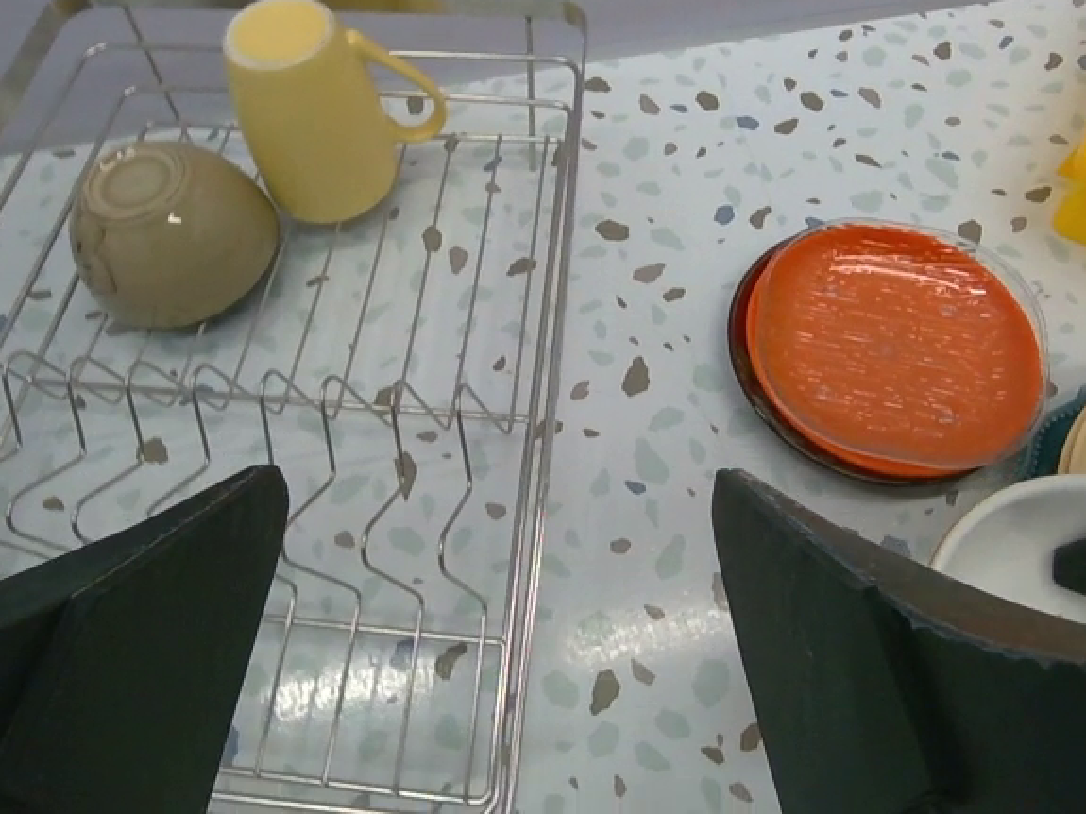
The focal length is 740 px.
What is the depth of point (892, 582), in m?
0.09
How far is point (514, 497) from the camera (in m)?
0.38
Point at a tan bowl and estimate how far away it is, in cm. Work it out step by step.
Location: (174, 229)
Edges: (174, 144), (174, 327)
Size in the image = 327 - 144 = 183 px
True size ≈ 9.8 cm
Depth = focal length * true size / size in the image = 740 * 9.8 / 183 = 39.6 cm
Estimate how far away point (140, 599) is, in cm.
9.4
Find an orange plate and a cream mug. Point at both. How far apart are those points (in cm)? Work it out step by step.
Orange plate: pixel (892, 350), depth ≈ 39.1 cm
Cream mug: pixel (322, 135), depth ≈ 38.5 cm
Difference in the image plane ≈ 32.3 cm
Depth difference = 39.1 - 38.5 = 0.6 cm
Straight-line distance = sqrt(difference in the image plane^2 + depth difference^2) = sqrt(32.3^2 + 0.6^2) = 32.3 cm
